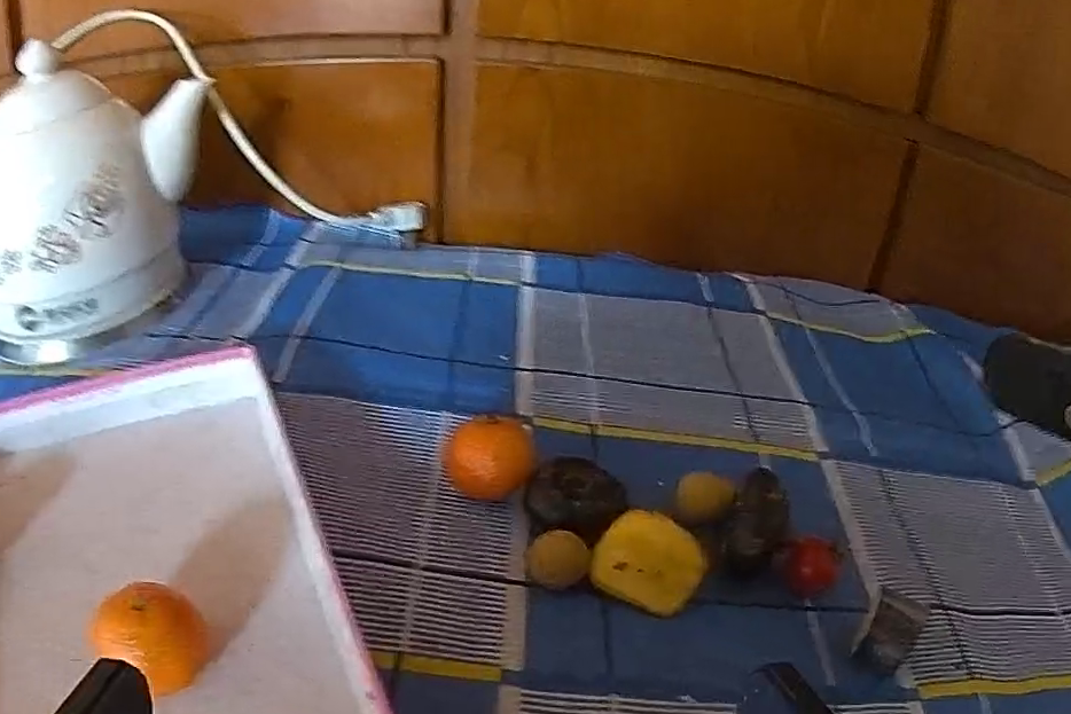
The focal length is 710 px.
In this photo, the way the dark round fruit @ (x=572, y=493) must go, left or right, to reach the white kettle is left.
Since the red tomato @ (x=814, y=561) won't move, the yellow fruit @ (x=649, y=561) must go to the right in the image to meet it.
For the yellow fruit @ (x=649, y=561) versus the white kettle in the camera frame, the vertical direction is down.
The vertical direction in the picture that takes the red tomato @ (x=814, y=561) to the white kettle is up.
